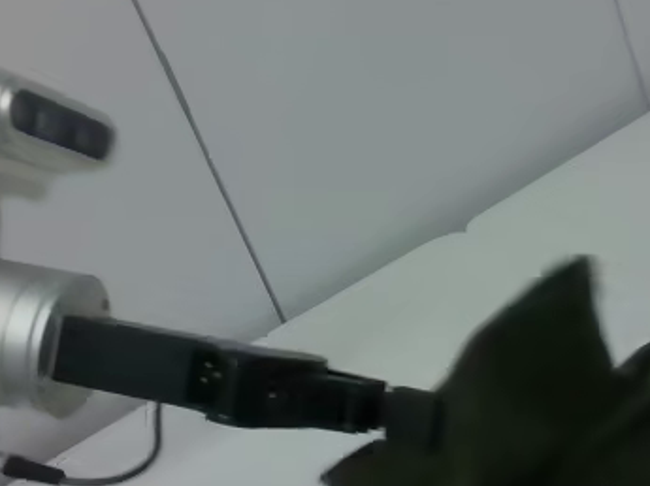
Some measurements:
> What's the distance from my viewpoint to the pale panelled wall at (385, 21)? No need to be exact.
It's 35 in away.
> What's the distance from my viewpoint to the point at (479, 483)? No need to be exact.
It's 20 in away.
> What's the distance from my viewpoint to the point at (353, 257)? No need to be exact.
It's 36 in away.
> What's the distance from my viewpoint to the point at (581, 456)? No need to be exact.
It's 21 in away.
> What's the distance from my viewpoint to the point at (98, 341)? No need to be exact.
It's 17 in away.
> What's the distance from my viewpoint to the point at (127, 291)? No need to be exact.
It's 34 in away.
